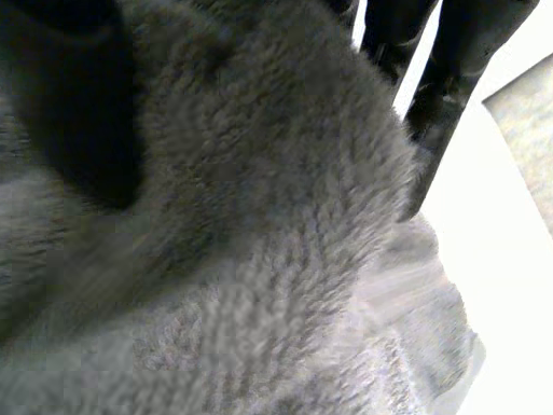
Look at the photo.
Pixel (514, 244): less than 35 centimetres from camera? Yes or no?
no
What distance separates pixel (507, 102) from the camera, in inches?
approx. 33.7 inches
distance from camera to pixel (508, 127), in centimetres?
approx. 83.2 centimetres
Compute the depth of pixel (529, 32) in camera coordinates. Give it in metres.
approx. 0.763 metres
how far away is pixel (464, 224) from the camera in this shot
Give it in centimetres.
approx. 47.1 centimetres
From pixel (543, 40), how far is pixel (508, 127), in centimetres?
approx. 16.1 centimetres
